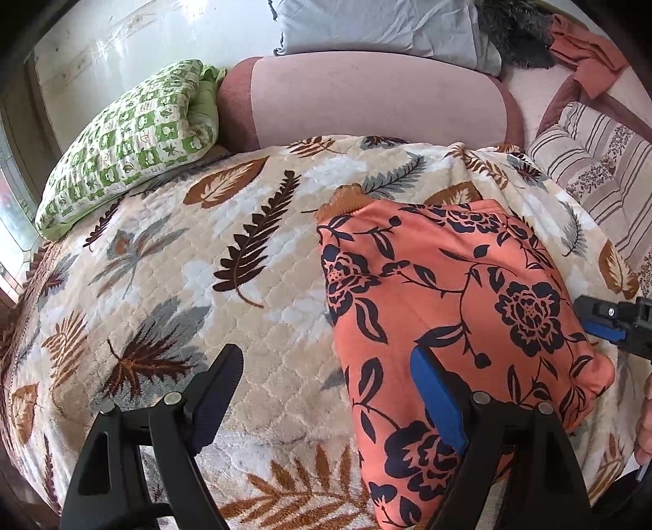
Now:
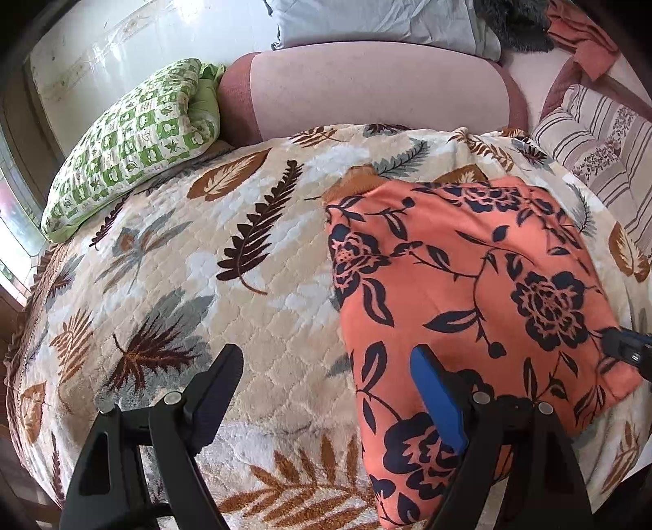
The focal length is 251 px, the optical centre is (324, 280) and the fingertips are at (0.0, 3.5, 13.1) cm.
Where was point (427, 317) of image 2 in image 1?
[418, 333]
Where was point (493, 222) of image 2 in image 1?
[475, 241]
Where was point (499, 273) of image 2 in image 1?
[483, 287]
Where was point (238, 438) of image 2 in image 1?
[235, 447]
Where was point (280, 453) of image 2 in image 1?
[277, 463]
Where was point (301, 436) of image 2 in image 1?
[297, 447]
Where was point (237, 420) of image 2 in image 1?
[234, 430]
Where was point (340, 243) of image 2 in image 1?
[331, 263]
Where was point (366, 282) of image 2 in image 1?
[358, 302]
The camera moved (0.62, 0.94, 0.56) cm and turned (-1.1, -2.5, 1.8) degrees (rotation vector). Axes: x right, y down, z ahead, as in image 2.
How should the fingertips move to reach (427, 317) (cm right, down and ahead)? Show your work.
In image 1: (418, 333)
Lens distortion: too large to triangulate
Estimated depth ≈ 13.5 cm
Right of the camera ≈ 5.9 cm
Down from the camera ≈ 2.1 cm
Offset = (right, down, depth) - fingertips = (5.9, 2.1, 13.5) - (0.0, 3.5, 13.1) = (5.9, -1.4, 0.4) cm
Would the fingertips close on that exact spot? no
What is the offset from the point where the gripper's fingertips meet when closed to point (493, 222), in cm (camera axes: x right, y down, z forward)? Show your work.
In image 1: (475, 241)
Lens distortion: too large to triangulate
Estimated depth ≈ 17.8 cm
Right of the camera ≈ 14.7 cm
Down from the camera ≈ -5.1 cm
Offset = (right, down, depth) - fingertips = (14.7, -5.1, 17.8) - (0.0, 3.5, 13.1) = (14.7, -8.6, 4.7) cm
Would the fingertips close on that exact spot? no
